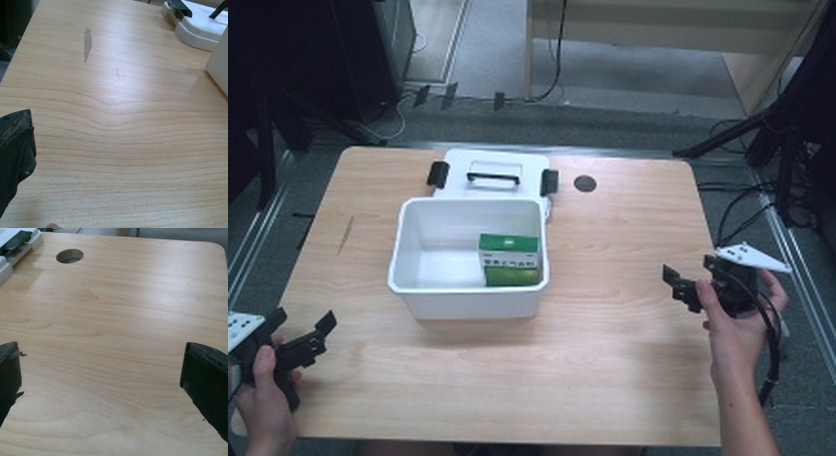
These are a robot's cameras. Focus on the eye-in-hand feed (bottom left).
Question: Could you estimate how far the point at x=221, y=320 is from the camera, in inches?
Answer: 10.5 in

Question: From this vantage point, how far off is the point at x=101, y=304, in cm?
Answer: 28.1 cm

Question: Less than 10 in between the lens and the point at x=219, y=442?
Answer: yes

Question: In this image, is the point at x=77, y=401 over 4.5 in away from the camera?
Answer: yes

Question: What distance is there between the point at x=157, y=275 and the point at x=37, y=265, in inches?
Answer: 7.8 in

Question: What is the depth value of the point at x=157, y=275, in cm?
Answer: 32.3 cm

